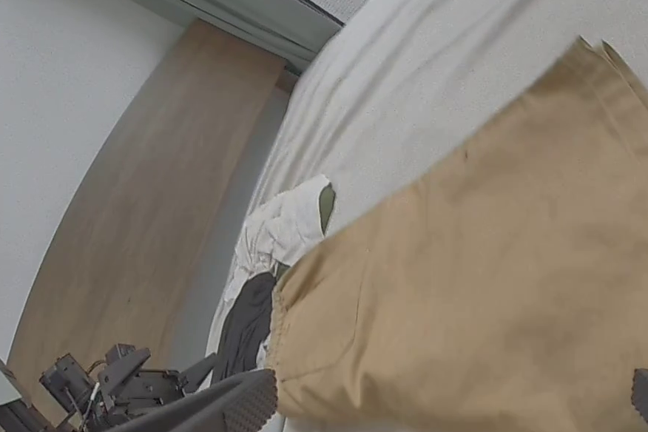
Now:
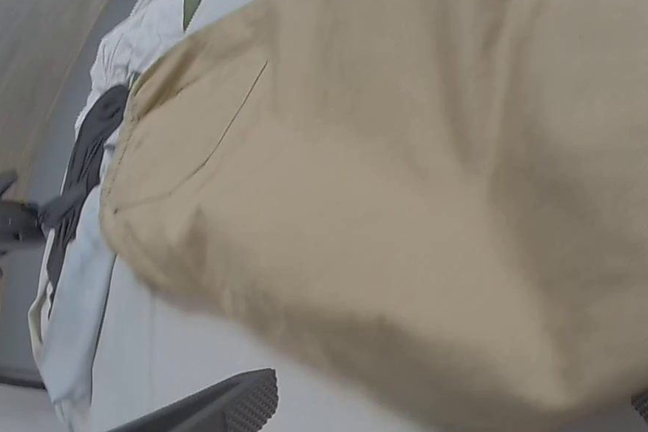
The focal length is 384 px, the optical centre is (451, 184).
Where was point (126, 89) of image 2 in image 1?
[272, 279]
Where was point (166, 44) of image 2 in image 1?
[305, 244]
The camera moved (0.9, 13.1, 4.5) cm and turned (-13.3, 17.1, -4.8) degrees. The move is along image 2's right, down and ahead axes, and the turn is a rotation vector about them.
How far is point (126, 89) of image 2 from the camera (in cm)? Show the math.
Match in image 1: (272, 279)
Lens distortion: too large to triangulate
Depth ~ 44.4 cm
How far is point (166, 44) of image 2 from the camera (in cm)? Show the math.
Match in image 1: (305, 244)
Lens distortion: too large to triangulate
Depth ~ 42.5 cm
